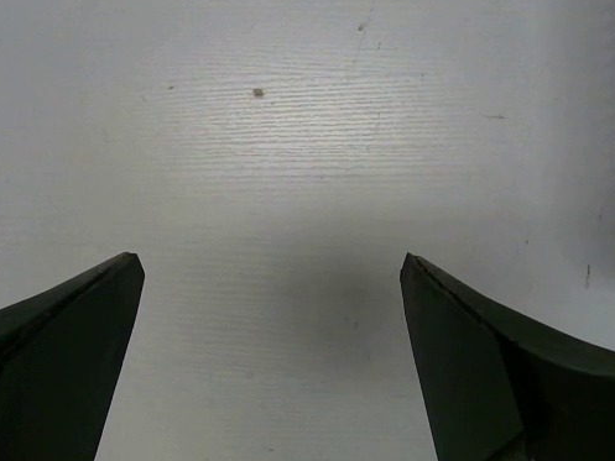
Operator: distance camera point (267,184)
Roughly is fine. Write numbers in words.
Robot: Thirty centimetres.
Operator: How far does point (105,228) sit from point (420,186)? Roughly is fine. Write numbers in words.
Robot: Twenty centimetres.
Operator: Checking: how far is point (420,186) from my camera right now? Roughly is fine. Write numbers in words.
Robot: Thirty centimetres.
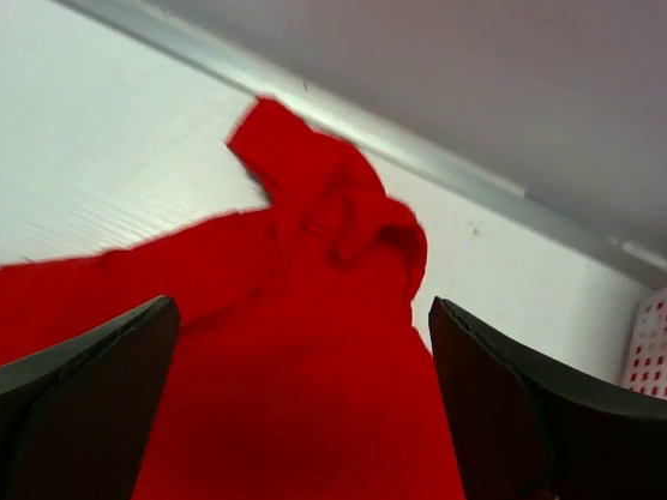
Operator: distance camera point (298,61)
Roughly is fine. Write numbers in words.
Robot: Thirty-three centimetres.
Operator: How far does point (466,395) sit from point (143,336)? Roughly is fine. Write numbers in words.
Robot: Eight centimetres.
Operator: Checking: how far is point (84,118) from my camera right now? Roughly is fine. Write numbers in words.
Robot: Twenty-nine centimetres.
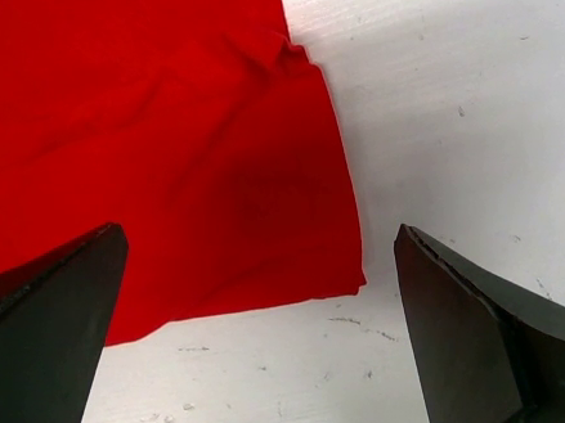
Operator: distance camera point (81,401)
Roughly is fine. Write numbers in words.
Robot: Twelve centimetres.
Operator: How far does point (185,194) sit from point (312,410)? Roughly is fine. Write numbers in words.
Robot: Fourteen centimetres.
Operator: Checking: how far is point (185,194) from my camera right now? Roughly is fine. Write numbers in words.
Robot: Twenty-three centimetres.
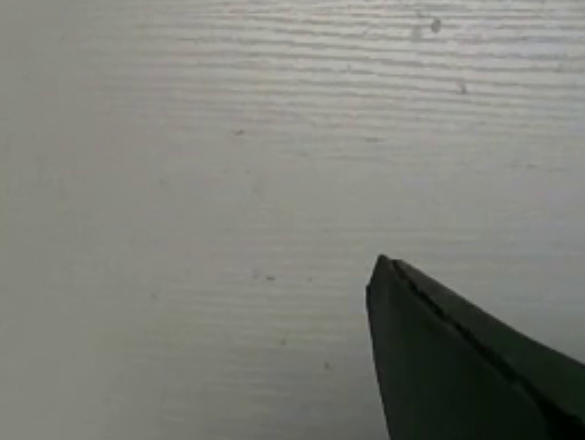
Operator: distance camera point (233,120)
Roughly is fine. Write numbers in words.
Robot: Thirty-one centimetres.
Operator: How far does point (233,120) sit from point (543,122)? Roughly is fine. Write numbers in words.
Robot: Ten centimetres.
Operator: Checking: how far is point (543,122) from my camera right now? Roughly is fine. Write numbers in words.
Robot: Twenty-nine centimetres.
